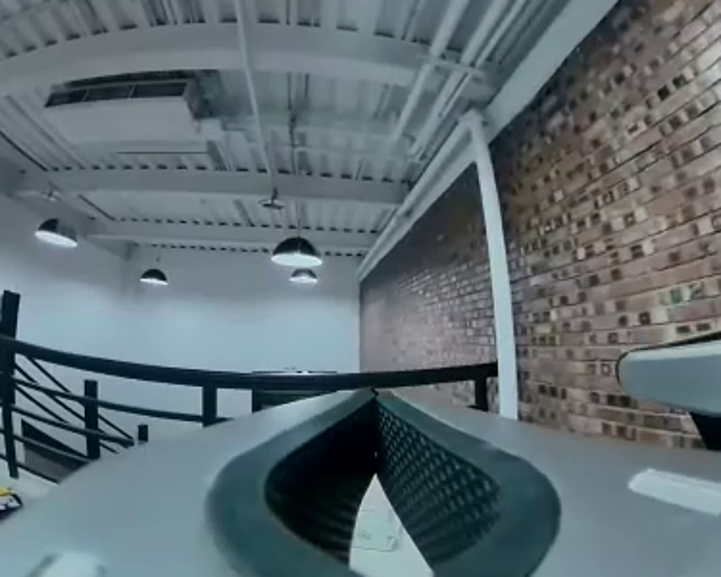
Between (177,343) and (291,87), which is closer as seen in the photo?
(291,87)

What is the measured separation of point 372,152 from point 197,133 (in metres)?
1.593

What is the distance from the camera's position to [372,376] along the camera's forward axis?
4.773 feet

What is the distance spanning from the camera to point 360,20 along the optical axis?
137.7 cm

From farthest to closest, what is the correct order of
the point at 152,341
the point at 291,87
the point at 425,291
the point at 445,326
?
1. the point at 152,341
2. the point at 425,291
3. the point at 445,326
4. the point at 291,87

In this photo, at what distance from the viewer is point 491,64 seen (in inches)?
63.76

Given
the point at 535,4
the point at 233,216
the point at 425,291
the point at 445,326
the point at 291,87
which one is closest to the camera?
the point at 535,4

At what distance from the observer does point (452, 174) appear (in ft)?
7.348

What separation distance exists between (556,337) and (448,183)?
1.623 meters

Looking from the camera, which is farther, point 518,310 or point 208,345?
point 208,345

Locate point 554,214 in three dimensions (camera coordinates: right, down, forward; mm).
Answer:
(938, -341, 1204)

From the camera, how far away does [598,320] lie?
97.9 cm

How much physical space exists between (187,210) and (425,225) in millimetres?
3829

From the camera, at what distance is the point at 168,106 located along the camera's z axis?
5.427 feet

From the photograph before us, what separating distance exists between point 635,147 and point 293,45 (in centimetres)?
181.8

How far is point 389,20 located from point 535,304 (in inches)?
75.88

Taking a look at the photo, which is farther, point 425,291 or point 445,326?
point 425,291

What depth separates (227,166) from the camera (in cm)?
308.1

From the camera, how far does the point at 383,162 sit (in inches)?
120.99

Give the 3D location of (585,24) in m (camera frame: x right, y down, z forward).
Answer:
(1.021, -1.180, 0.777)

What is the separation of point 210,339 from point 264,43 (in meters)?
5.234

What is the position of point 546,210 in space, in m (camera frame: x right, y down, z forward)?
(0.932, -0.373, 1.254)

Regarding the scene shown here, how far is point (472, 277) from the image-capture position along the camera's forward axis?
2019 mm
